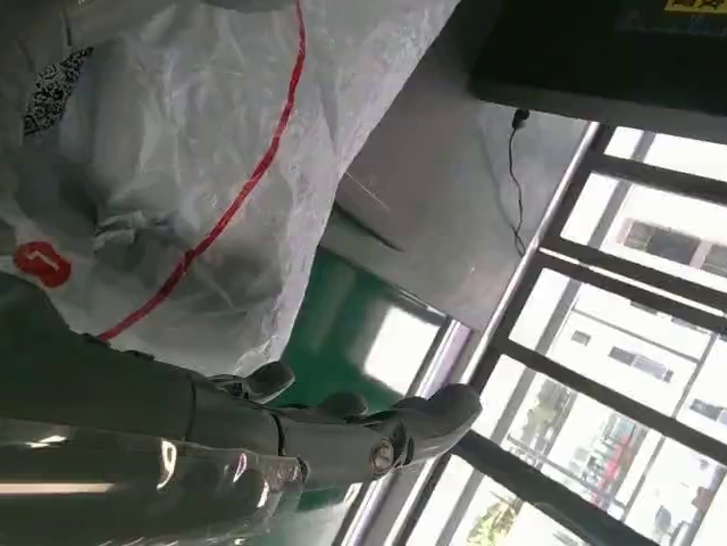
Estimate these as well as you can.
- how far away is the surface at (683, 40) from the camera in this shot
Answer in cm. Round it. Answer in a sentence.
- The surface at (683, 40) sits about 30 cm away.
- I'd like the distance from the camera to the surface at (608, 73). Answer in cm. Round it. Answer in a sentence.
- The surface at (608, 73) sits about 32 cm away.
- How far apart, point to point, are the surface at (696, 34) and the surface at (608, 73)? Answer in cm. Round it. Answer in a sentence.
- The distance is about 5 cm.
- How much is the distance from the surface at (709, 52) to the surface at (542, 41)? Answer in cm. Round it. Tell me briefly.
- About 10 cm apart.
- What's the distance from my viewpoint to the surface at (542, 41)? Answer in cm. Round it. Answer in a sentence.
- Its depth is about 35 cm.
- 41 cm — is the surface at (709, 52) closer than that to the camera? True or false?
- True
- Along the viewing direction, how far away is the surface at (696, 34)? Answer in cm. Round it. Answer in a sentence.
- It's 29 cm away.
